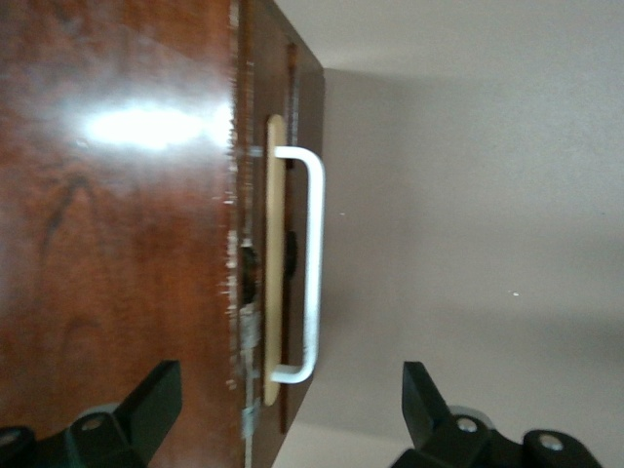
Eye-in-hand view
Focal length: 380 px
Depth of the point at x=232, y=409 from the viewer? In centimeters, please. Round it. Say it as you would aloud. -> Twenty-two centimetres
Looking from the camera, how much further away is the point at x=92, y=87 than the point at x=32, y=451? In centimeters, please. Round it. Say it as you would aloud. -> Eleven centimetres
How far into the scene is the point at x=214, y=434, counting from the camera? In centimeters, please. Round it. Say it as you would aloud. -> Twenty-three centimetres
Let me know the depth of the point at x=259, y=20. In centimeters, please. Round it. Say it as you would aloud. -> Twenty-one centimetres
depth from camera for the point at x=388, y=139
In centimeters, please. Round it. Say it as you would aloud. -> Thirty-eight centimetres
